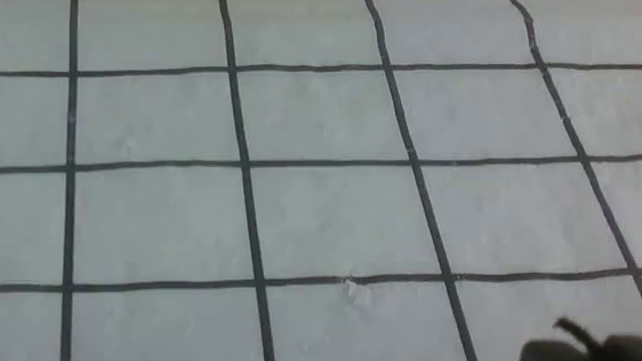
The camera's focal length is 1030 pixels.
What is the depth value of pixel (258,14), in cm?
Estimated at 33.1 cm.
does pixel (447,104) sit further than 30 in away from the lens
No
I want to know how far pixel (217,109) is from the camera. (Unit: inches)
Maybe 11.7 in.
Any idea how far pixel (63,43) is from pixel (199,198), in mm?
Somewhere around 74 mm.
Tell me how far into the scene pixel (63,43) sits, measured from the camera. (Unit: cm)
Somewhere near 30.7 cm.
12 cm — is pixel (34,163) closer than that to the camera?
No
